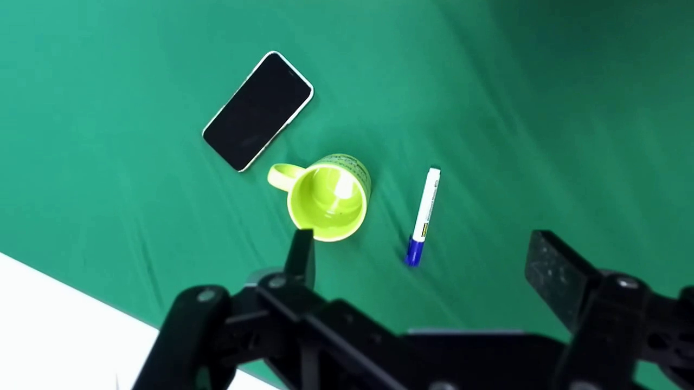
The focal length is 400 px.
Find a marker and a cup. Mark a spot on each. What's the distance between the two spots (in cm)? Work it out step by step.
Marker: pixel (415, 245), depth: about 51.4 cm
Cup: pixel (326, 187), depth: about 51.5 cm
Gap across the image: about 13.7 cm
Depth gap = 51.5 - 51.4 = 0.1 cm
Distance = sqrt(gap across the image^2 + depth gap^2) = sqrt(13.7^2 + 0.1^2) = 13.7 cm
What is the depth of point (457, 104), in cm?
47.6
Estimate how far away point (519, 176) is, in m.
0.488
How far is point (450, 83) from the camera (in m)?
0.471
